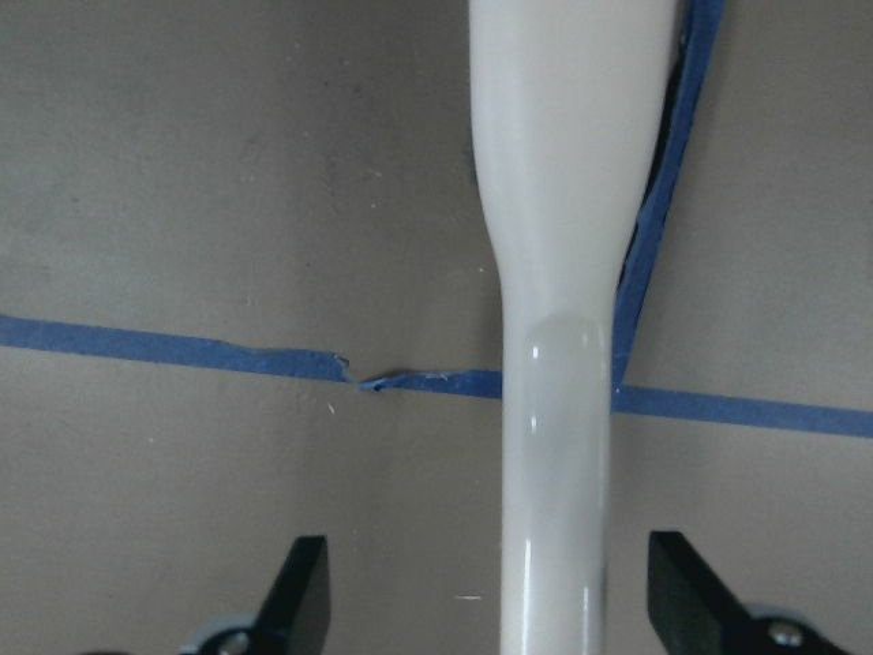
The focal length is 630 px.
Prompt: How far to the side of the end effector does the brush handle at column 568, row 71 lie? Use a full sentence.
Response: The TCP must translate sideways to align with the brush handle at column 568, row 71, by 0.5in right.

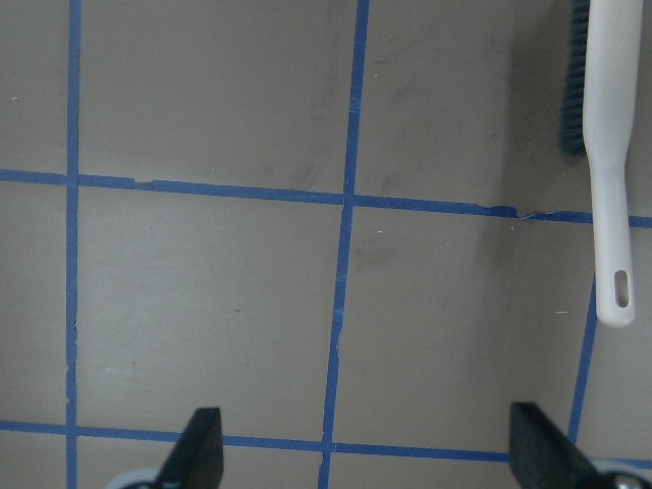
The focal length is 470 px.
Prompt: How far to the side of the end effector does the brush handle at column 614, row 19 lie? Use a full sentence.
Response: The TCP must translate sideways to align with the brush handle at column 614, row 19, by 8.0in right.

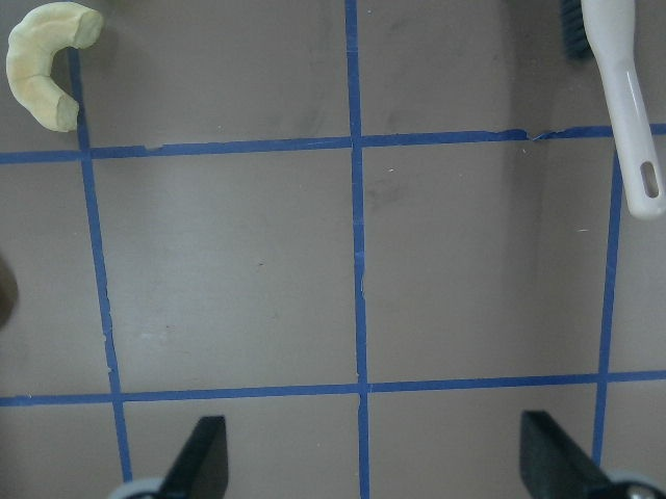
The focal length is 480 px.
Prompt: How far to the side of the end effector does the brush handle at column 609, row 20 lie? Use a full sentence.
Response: The TCP must translate sideways to align with the brush handle at column 609, row 20, by 7.7in right.

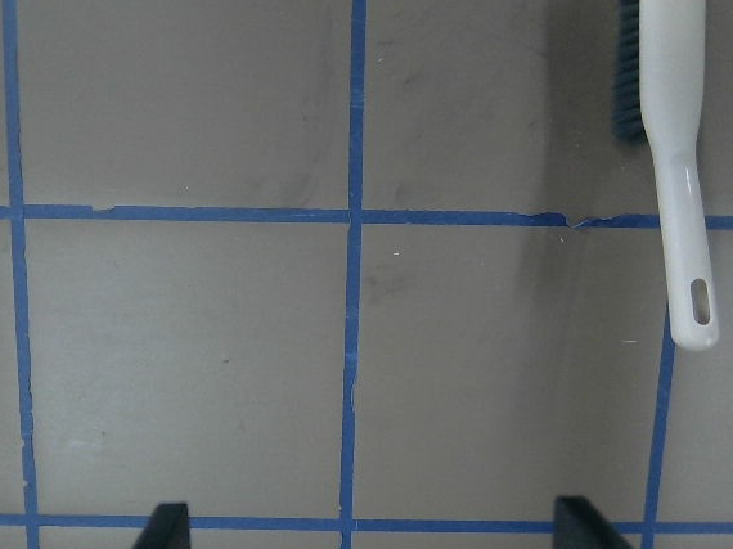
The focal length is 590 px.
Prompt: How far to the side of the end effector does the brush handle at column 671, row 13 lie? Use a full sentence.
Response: The TCP must translate sideways to align with the brush handle at column 671, row 13, by 7.9in right.

